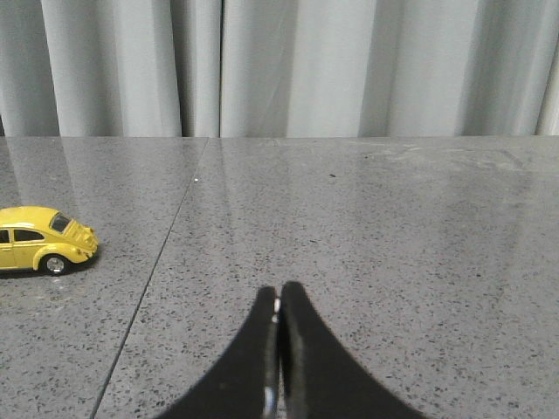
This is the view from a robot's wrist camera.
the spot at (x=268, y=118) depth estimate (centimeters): 71
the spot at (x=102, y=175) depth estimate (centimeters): 51
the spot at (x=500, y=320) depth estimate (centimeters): 27
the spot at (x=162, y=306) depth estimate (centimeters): 28
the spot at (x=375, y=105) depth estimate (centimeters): 70
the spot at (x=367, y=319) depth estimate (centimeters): 27
